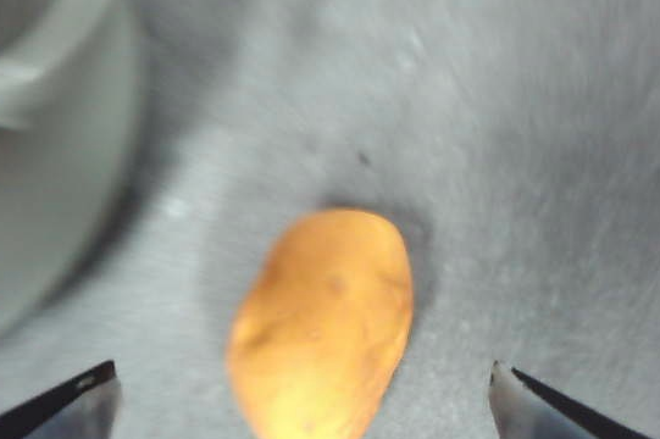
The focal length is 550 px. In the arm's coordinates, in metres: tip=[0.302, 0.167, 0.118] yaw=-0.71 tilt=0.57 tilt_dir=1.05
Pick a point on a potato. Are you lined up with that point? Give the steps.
Potato: at (322, 331)
Where the gripper would land: (321, 374)
Error right in the image ≈ 0.000 m
Error up in the image ≈ 0.013 m
Image right, in the arm's axes = (cos(yaw), sin(yaw)) = (cos(-0.71), sin(-0.71)) = (0.758, -0.652)
Image up, in the arm's axes = (-sin(yaw), cos(yaw)) = (0.652, 0.758)
Move = error right · image right + error up · image up = 0.000 · (0.758, -0.652) + 0.013 · (0.652, 0.758) = (0.008, 0.010) m
New position = tip + move = (0.302, 0.167) + (0.008, 0.010) = (0.310, 0.177) m
Distance to move = √(0.008² + 0.010²) = 0.013 m
Lined up (within 0.02 m)? 0.013 < 0.02, so yes
